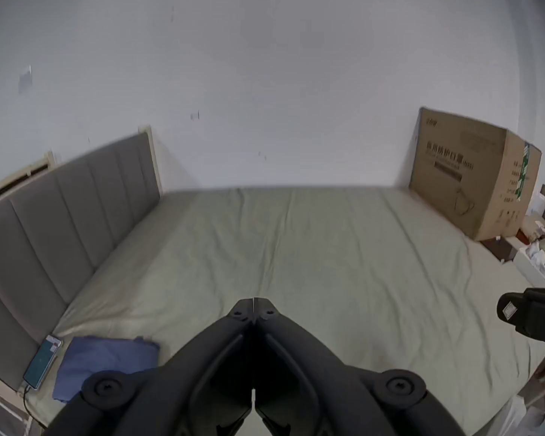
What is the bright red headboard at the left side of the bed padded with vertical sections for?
The headboard is actually grey, not bright red, and its padding gives a soft surface to lean on.
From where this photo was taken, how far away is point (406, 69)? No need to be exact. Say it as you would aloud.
eight hundred thirty-nine millimetres
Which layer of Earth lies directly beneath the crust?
The mantle
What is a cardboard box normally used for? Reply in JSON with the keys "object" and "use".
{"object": "cardboard box", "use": "storing or shipping goods"}
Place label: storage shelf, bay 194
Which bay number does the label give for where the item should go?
The label says the item should go to bay 194.
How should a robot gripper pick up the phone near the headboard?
Gently by its edges, minding the cable
